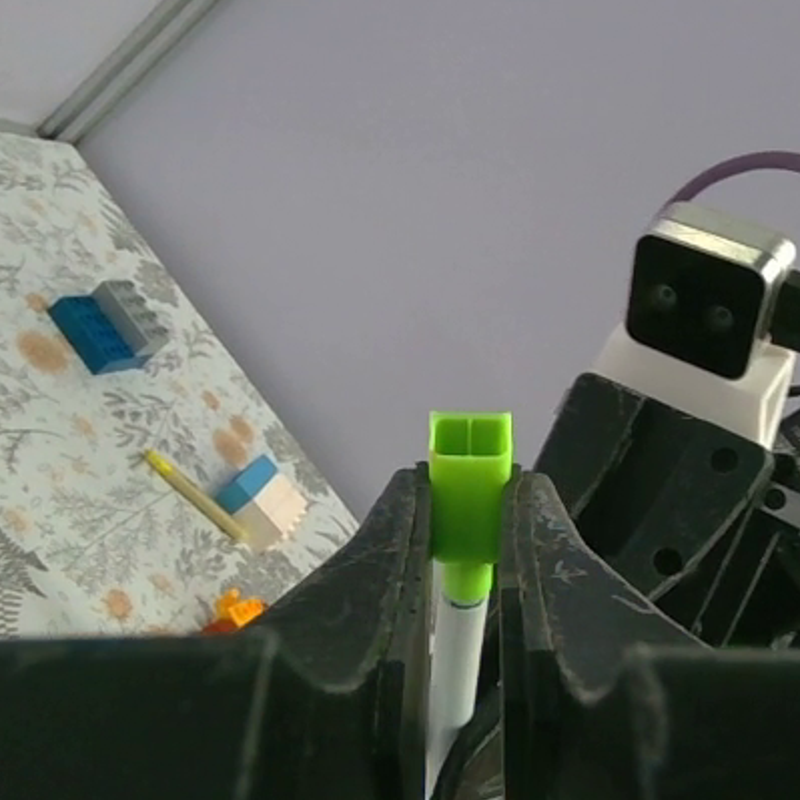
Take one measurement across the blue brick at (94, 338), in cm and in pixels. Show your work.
True span ≈ 7.1 cm
Endpoints: (62, 298), (119, 370)
Span in the image = √((119 − 62)² + (370 − 298)²) = 92 px
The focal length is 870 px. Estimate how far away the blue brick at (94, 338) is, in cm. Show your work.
Distance = focal length × true span / span in the image = 870 × 7.1 / 92 = 67.1 cm
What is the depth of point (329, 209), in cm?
85.8
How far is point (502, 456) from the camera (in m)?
0.134
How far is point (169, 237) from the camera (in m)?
0.895
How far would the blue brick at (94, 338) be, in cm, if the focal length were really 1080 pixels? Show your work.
Distance = focal length × true span / span in the image = 1080 × 7.1 / 92 = 83.3 cm
